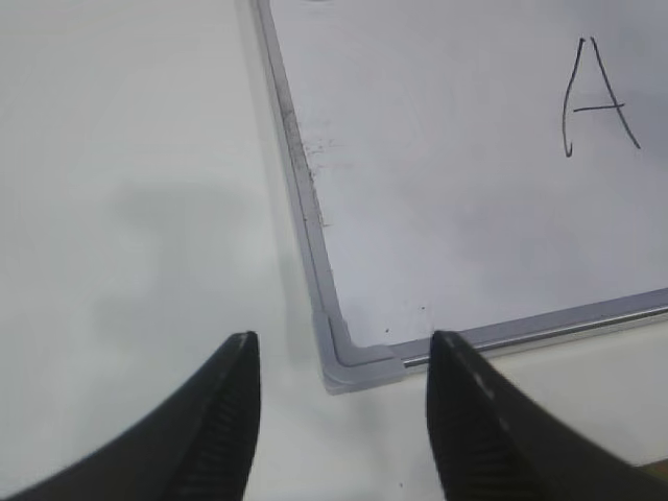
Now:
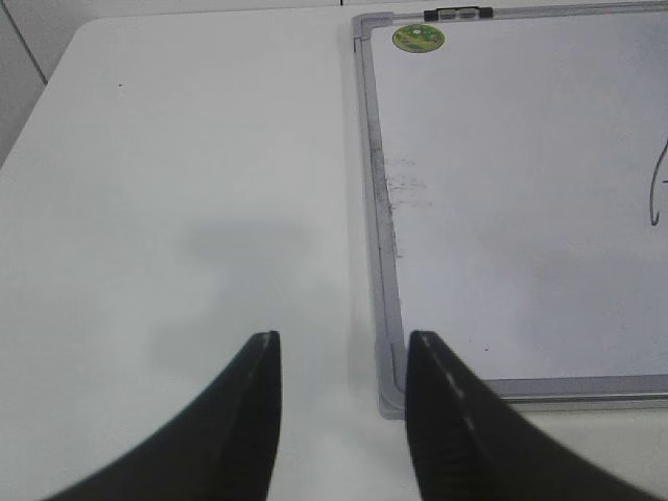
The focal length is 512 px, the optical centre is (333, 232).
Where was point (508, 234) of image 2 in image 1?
[432, 185]
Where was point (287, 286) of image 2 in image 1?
[211, 273]
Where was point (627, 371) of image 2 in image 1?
[560, 305]
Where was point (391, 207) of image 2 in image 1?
[311, 173]
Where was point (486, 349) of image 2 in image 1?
[424, 306]
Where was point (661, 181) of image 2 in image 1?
[572, 110]
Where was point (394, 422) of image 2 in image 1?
[337, 397]
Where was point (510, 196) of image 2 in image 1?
[430, 145]
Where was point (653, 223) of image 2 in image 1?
[568, 155]
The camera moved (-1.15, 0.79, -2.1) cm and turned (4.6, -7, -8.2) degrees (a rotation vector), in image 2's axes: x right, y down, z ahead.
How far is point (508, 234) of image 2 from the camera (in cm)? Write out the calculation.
Match in image 1: (432, 185)
Lens distortion: small
Without the rotation = (432, 185) rotated by (-4.6, 7, 8.2) degrees = (501, 245)
Shift in y = 245 - 234 = 11 px
Pixels from centre = 245 - 232 = 13 px
Depth = (focal length * move down - pixels from centre * move ahead) / shift = (512 * 0.79 - 13 * (-2.1)) / 11 = (404.48 - (-27.3)) / 11 = 431.78 / 11 = 39.3 cm
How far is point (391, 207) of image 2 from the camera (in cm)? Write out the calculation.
Match in image 1: (311, 173)
Lens distortion: small
Without the rotation = (311, 173) rotated by (-4.6, 7, 8.2) degrees = (379, 216)
Shift in x = 379 - 391 = -12 px
Pixels from centre = 379 - 333 = 46 px
Depth = (focal length * move right - pixels from centre * move ahead) / shift = (512 * (-1.15) - 46 * (-2.1)) / (-12) = (-588.8 - (-96.6)) / (-12) = -492.2 / (-12) = 41.0 cm
